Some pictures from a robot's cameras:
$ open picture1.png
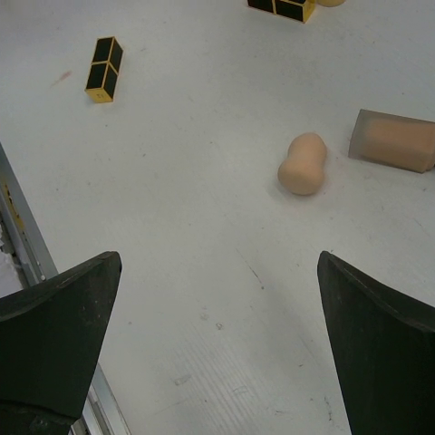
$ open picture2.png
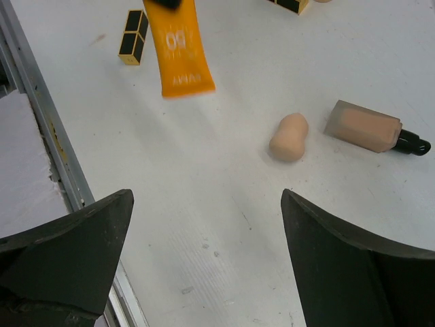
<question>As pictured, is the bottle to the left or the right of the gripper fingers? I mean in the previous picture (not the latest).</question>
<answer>Right.</answer>
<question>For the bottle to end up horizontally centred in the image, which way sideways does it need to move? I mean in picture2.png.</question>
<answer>Left.</answer>
